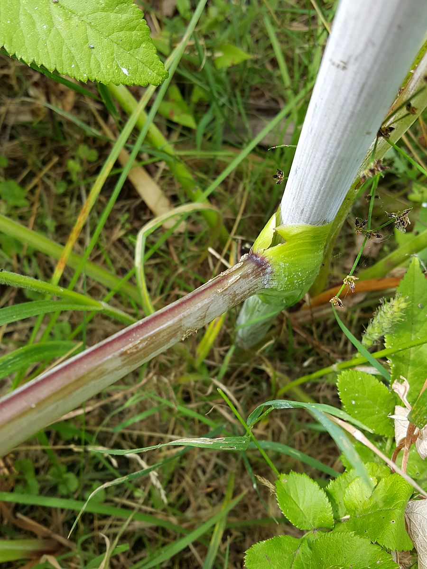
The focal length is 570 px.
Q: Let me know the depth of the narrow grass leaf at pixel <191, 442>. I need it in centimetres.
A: Around 27.5 centimetres.
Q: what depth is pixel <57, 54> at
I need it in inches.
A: Around 10.7 inches.
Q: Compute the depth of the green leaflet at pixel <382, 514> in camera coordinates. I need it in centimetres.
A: Around 27.5 centimetres.
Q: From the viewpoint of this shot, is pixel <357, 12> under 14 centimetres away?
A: No.
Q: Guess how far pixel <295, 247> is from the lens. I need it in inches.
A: Around 10.6 inches.
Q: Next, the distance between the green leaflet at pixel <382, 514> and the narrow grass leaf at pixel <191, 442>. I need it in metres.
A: Around 0.099 metres.
